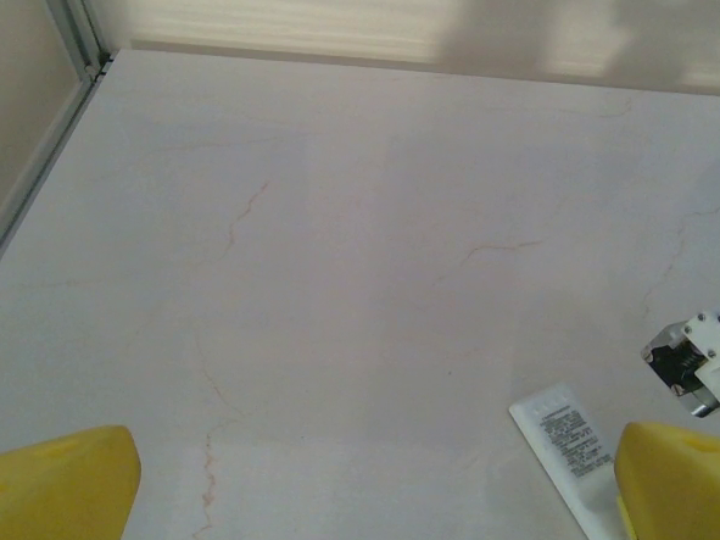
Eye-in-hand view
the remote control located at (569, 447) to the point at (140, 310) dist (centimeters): 33
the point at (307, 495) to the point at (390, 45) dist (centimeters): 55
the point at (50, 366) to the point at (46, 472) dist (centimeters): 32
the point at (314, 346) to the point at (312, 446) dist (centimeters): 7
